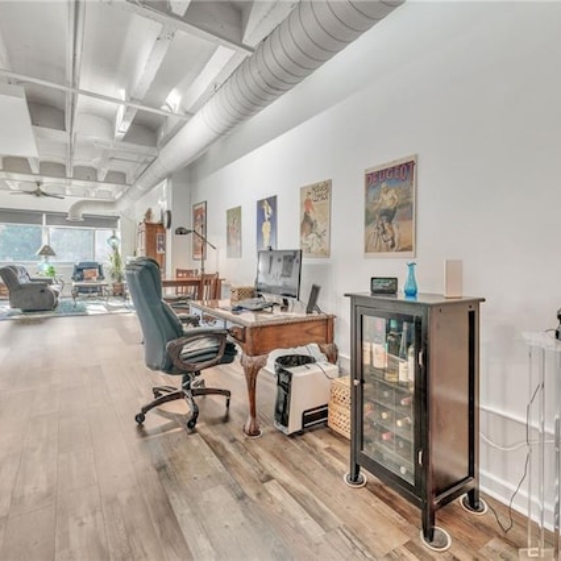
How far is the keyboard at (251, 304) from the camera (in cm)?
303.7
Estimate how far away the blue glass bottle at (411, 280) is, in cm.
179.2
